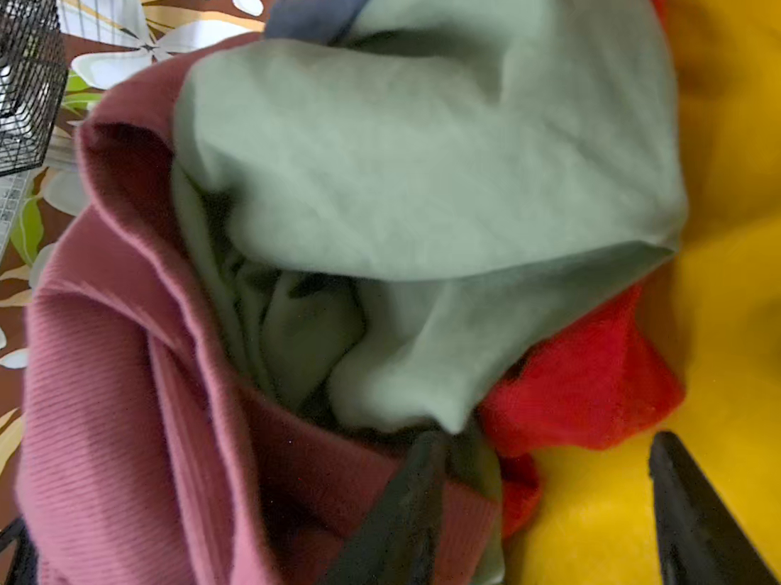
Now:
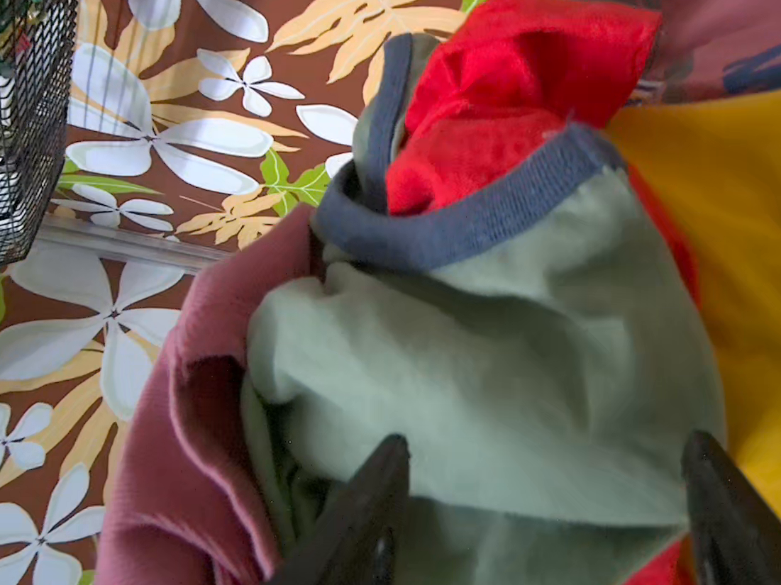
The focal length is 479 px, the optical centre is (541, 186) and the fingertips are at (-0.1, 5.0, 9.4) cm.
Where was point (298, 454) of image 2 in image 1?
[240, 243]
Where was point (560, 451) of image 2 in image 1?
[474, 146]
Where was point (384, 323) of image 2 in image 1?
[292, 57]
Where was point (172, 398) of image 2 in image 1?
[87, 168]
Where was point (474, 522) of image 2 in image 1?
[424, 301]
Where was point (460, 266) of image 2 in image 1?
out of view
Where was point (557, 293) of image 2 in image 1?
out of view
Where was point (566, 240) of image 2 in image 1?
out of view
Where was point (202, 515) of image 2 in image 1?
[130, 286]
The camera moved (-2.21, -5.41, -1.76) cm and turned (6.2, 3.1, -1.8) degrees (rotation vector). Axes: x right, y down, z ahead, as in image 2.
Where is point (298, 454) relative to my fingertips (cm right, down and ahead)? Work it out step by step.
In image 1: (240, 243)
Lens distortion: small, but non-square pixels can throw off triangulation
Estimated depth ≈ 15.8 cm
Right of the camera ≈ -8.0 cm
Down from the camera ≈ 8.3 cm
Offset = (right, down, depth) - fingertips = (-8.0, 8.3, 15.8) - (-0.1, 5.0, 9.4) = (-7.9, 3.3, 6.4) cm
Would the fingertips close on that exact spot? no
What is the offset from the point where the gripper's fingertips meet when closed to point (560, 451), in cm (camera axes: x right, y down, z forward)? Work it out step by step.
In image 1: (474, 146)
Lens distortion: small
With the camera's turn undone = (474, 146) rotated by (-6.2, -3.1, 1.8) degrees = (448, 195)
Disparity in y = 195 - 451 = -256 px
Pixels from centre = 195 - 186 = 9 px
Depth = (focal length · move down - pixels from centre · move ahead) / disparity = (479 · (-5.41) - 9 · (-1.76)) / (-256) = (-2591.39 - (-15.84)) / (-256) = -2575.55 / (-256) = 10.1 cm
Right of the camera ≈ 0.4 cm
Down from the camera ≈ 5.3 cm
Offset = (right, down, depth) - fingertips = (0.4, 5.3, 10.1) - (-0.1, 5.0, 9.4) = (0.5, 0.3, 0.7) cm
Would the fingertips close on that exact spot? yes
